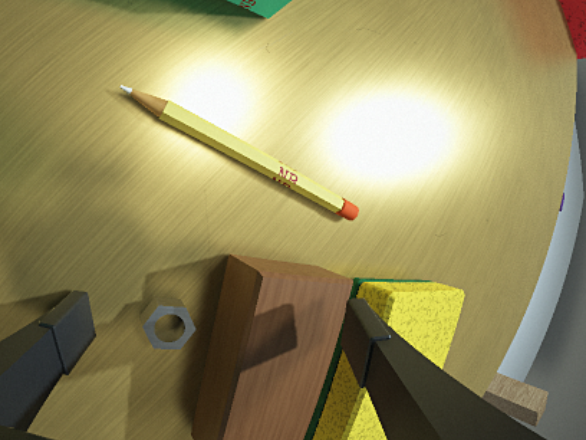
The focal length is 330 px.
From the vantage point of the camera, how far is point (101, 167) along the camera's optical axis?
9.0 cm

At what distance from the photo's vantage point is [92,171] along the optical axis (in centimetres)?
8.9

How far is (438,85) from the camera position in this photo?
0.177 meters

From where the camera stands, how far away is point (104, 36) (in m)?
0.083

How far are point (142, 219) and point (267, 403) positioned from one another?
7.6cm

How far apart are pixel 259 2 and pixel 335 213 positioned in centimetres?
9.1

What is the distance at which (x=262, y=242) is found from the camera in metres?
0.125

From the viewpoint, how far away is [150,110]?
93 millimetres

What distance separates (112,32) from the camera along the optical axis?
84 millimetres

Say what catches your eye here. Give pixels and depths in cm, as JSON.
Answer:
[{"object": "block", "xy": [266, 360], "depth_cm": 10.1}, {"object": "nut", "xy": [171, 335], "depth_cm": 10.5}, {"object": "sponge", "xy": [346, 407], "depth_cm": 13.4}, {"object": "pencil", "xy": [243, 153], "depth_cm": 10.9}]

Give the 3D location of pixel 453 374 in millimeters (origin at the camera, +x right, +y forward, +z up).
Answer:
(136, 237, -129)

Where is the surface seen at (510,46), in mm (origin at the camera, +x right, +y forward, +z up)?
(221, 249, 161)

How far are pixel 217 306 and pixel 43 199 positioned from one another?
71mm

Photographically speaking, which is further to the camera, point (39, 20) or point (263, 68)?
point (263, 68)

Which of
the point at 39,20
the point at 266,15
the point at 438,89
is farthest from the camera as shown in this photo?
the point at 438,89

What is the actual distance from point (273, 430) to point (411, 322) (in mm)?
74

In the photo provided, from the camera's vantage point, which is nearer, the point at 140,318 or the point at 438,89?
the point at 140,318

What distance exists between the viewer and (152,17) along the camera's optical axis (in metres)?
0.091
